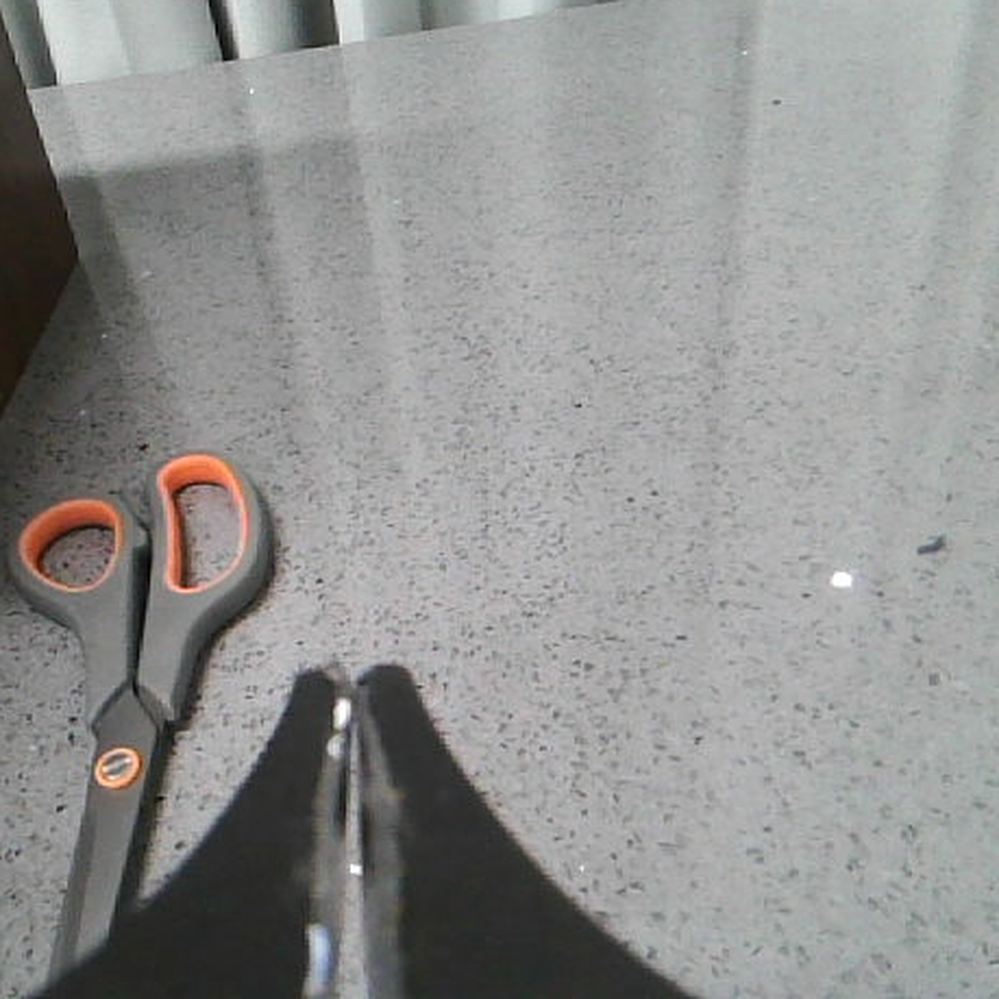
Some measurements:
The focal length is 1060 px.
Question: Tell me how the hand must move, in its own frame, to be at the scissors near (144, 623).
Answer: Left by 2.2 inches, down by 3.0 inches, forward by 6.4 inches

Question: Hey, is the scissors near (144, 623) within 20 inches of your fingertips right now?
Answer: Yes

